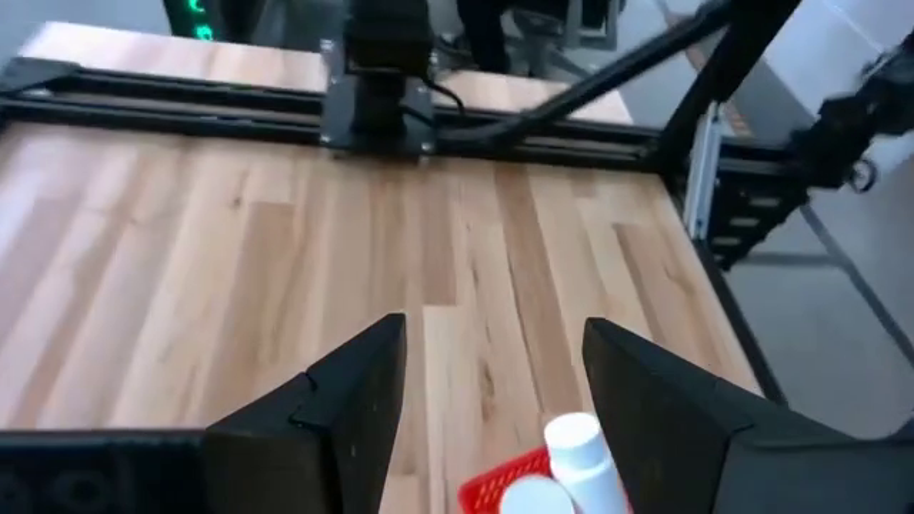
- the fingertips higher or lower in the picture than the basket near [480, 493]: Higher
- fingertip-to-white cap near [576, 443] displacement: Right: 6 cm, down: 15 cm, forward: 13 cm
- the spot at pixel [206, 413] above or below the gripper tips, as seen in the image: Below
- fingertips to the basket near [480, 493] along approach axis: 12 cm
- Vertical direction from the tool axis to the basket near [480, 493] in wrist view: Down
